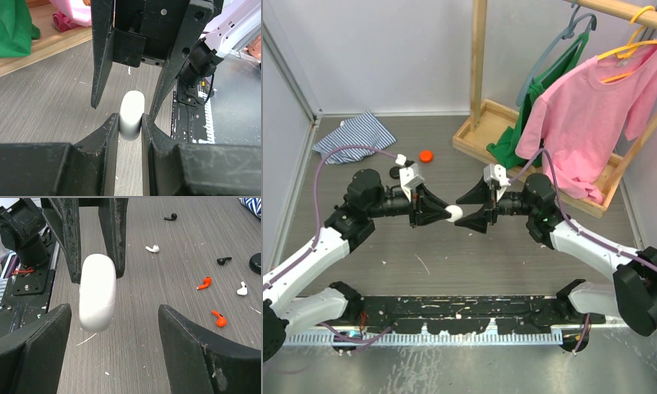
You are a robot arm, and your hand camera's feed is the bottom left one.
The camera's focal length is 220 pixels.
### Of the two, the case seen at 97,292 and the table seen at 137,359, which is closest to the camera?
The case.

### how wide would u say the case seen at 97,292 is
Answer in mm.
Around 21 mm.

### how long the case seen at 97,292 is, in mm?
Around 48 mm.

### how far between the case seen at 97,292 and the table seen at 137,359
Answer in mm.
Around 257 mm.

